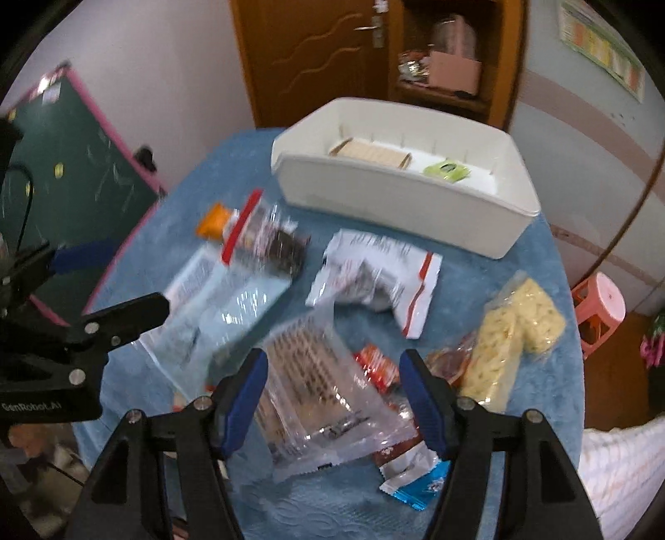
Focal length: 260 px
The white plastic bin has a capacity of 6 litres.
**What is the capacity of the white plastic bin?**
The white plastic bin has a capacity of 6 litres.

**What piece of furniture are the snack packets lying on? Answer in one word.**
Table

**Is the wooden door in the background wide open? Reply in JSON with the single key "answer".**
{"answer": "no"}

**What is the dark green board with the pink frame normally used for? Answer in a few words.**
Writing or drawing with chalk

**Check which of pixel (362,315) and pixel (258,366) is farther from the camera.**
pixel (362,315)

